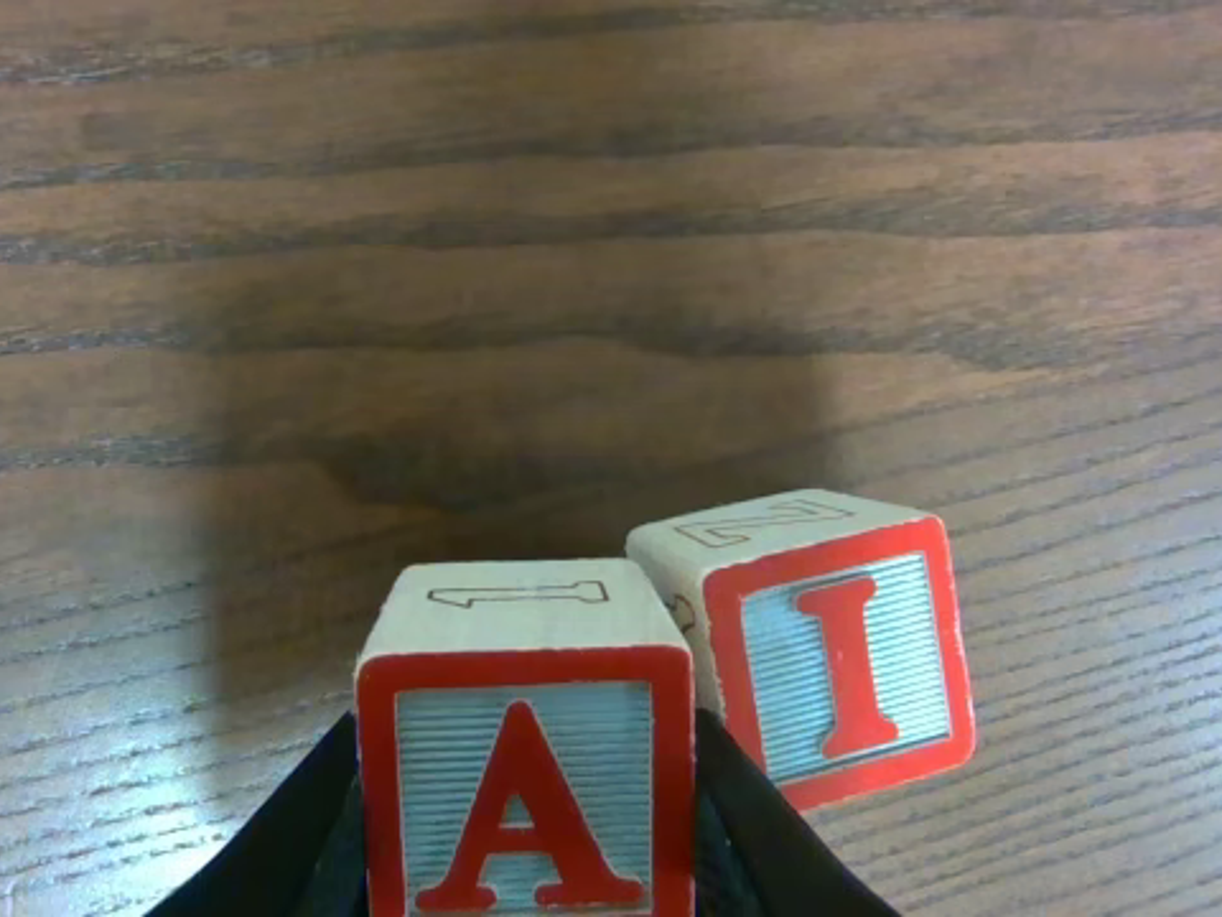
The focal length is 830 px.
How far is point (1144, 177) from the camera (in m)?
0.127
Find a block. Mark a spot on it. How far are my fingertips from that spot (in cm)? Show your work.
Where the fingertips would meet: pixel (516, 753), depth ≈ 9.5 cm
Block: pixel (525, 661), depth ≈ 7.2 cm
Ahead = object depth - fingertip depth = 7.2 - 9.5 = -2.3 cm
Right of the fingertips ≈ 0.1 cm
Down from the fingertips ≈ -1.6 cm
Straight-line distance = √(ahead² + right² + down²) = √((-2.3)² + 0.1² + (-1.6)²) = 2.8 cm
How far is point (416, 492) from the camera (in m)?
0.114
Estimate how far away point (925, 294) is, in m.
0.123
